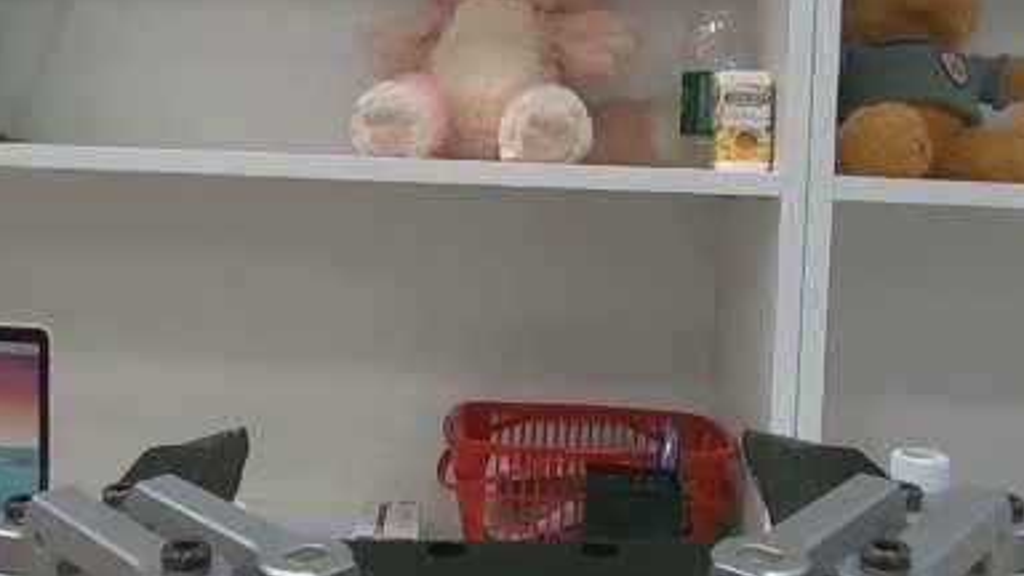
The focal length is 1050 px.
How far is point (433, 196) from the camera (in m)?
1.04
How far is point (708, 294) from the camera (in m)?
1.03
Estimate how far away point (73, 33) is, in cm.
106.4
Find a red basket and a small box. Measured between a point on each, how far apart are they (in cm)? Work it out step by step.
Red basket: pixel (516, 462), depth ≈ 85.8 cm
Small box: pixel (740, 89), depth ≈ 81.8 cm
Difference in the image plane ≈ 34.9 cm
Depth difference = 85.8 - 81.8 = 4.0 cm
Distance = sqrt(difference in the image plane^2 + depth difference^2) = sqrt(34.9^2 + 4.0^2) = 35.1 cm
